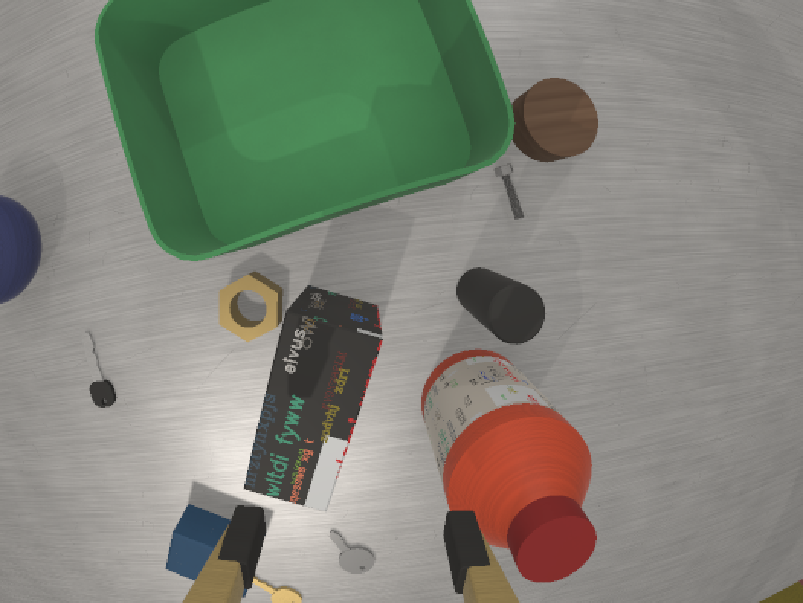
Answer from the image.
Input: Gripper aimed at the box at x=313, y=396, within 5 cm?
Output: Yep
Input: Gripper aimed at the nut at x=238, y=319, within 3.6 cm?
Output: Nope
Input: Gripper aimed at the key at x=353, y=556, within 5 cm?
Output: Nope
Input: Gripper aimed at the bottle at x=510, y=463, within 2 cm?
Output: Nope
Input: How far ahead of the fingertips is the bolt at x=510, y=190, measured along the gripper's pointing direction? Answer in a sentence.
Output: The forward distance from the fingertips along the tool axis to the bolt at x=510, y=190 is 125 mm.
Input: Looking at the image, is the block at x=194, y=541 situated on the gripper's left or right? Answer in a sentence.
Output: To reach the block at x=194, y=541, the hand has to go left.
